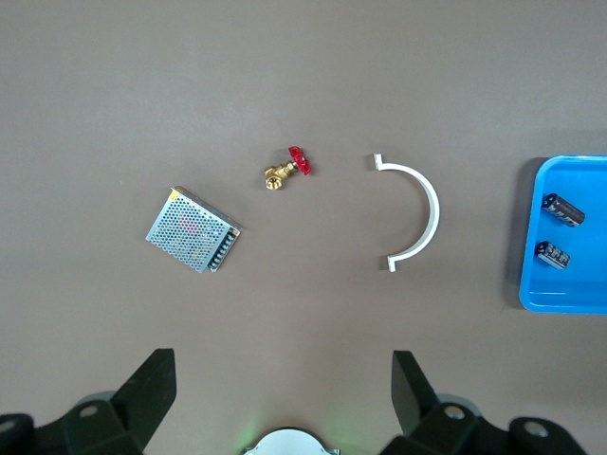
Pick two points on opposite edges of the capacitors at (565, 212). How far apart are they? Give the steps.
Real size ≈ 7.1 cm
Edges: (544, 197), (581, 223)
Size in the image = √((581 − 544)² + (223 − 197)²) = 45 px
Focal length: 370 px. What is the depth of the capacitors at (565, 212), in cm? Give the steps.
Distance = focal length × real size / size in the image = 370 × 7.1 / 45 = 58.4 cm
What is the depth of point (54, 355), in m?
0.690
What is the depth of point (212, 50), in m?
0.580
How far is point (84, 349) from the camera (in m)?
0.687
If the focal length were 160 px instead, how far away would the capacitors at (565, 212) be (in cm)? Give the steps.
Distance = focal length × real size / size in the image = 160 × 7.1 / 45 = 25.2 cm
